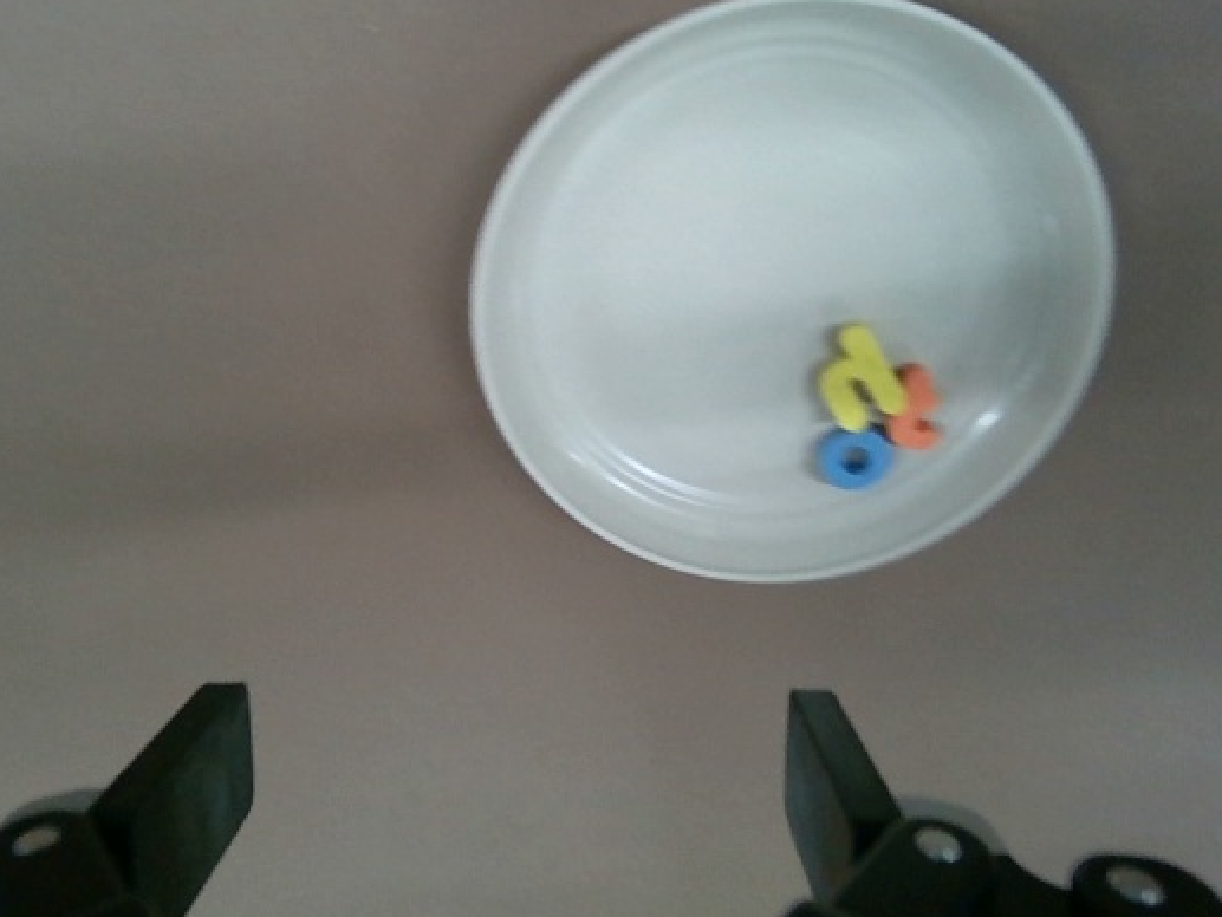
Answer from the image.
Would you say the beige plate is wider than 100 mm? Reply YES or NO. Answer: YES
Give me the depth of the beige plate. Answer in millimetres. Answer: 304 mm
